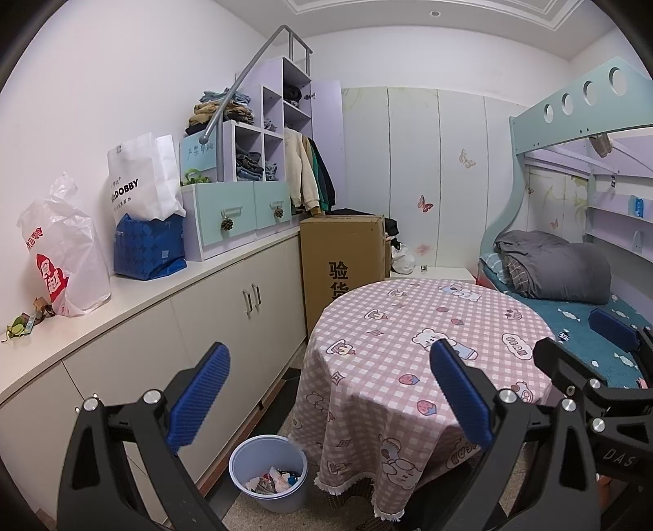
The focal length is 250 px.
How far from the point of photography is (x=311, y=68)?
1675mm

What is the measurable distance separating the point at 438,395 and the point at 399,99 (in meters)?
2.067

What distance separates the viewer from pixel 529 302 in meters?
1.095

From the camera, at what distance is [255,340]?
106.4 centimetres

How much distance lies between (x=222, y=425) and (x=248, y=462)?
219 mm

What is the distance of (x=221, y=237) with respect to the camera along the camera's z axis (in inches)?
37.87

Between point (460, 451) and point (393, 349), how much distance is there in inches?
9.29

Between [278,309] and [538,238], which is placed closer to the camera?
[278,309]

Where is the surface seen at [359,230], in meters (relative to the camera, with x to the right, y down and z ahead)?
(0.163, -0.227, 1.305)

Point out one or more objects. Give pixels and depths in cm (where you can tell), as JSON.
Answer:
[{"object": "long white counter", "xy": [135, 302], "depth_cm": 51.7}, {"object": "white plastic bag", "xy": [65, 253]}, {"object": "round tabletop", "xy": [429, 327], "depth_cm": 51.0}, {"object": "bin", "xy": [269, 474], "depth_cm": 70.1}]

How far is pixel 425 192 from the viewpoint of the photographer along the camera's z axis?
1.788 m

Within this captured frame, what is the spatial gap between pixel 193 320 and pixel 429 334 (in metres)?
0.678

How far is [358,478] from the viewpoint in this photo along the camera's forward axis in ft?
1.449

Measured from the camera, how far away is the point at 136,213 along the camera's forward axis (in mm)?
646

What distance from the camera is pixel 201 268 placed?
800 millimetres

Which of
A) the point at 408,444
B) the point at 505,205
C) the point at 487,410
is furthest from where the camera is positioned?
the point at 505,205

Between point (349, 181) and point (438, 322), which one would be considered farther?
point (349, 181)

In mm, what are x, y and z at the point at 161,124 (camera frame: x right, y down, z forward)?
(-825, -729, 866)
